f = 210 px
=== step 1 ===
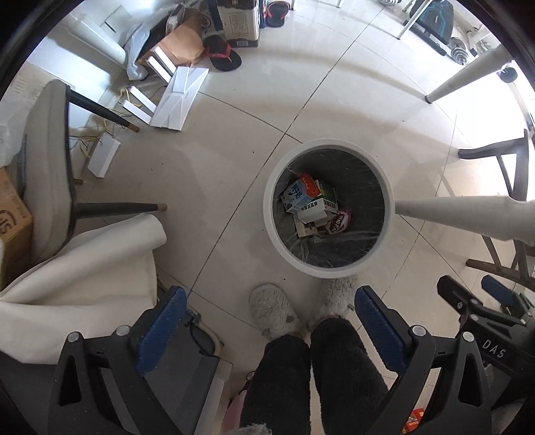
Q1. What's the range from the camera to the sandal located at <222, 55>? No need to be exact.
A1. 53cm.

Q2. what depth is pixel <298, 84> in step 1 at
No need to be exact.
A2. 58cm.

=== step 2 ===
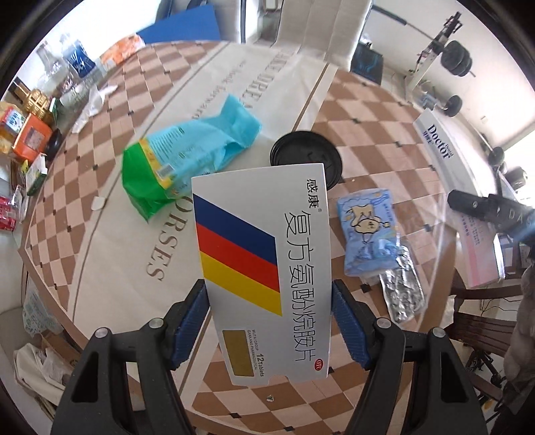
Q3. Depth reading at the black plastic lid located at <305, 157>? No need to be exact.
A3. 27cm.

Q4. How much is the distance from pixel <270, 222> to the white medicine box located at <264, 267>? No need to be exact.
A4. 2cm.

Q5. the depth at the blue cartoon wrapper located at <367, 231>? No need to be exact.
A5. 24cm.

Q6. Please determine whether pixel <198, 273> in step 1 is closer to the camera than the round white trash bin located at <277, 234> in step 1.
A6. Nope.

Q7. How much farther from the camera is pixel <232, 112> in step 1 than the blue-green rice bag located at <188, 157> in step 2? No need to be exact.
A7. 37cm.

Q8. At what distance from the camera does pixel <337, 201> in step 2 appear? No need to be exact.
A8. 26cm.

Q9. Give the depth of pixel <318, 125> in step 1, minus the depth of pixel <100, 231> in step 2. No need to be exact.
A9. 35cm.

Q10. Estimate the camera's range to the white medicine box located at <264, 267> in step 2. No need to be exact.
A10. 10cm.

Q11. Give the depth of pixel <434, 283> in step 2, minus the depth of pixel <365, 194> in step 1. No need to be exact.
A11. -16cm.

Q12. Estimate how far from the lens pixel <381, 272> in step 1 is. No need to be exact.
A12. 64cm.

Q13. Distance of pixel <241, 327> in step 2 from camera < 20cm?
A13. Yep.

